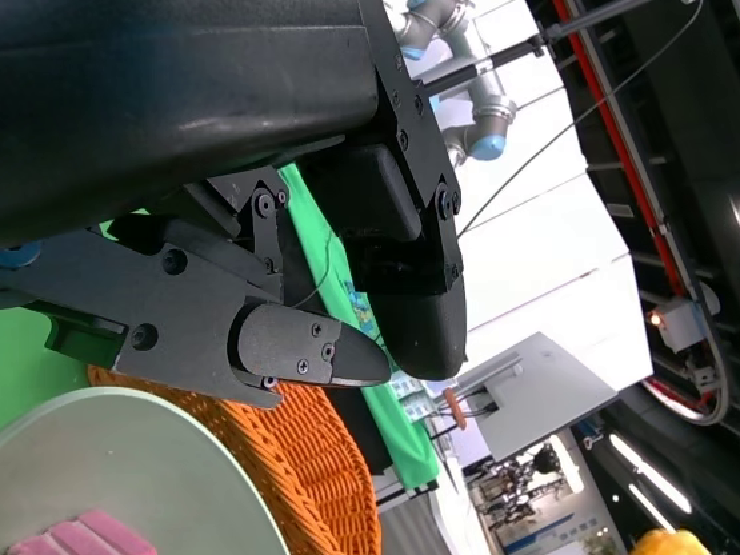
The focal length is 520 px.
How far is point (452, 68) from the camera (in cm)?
157.3
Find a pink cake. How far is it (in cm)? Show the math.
Location: (90, 546)
Endpoints: (14, 544), (150, 544)
Apparent size = 150 - 14 = 136 px
True size ≈ 5.2 cm
Depth = focal length * true size / apparent size = 520 * 5.2 / 136 = 19.9 cm
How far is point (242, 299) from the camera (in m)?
0.12
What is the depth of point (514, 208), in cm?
189.9
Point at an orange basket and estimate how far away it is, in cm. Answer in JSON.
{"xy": [311, 435], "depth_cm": 48.9}
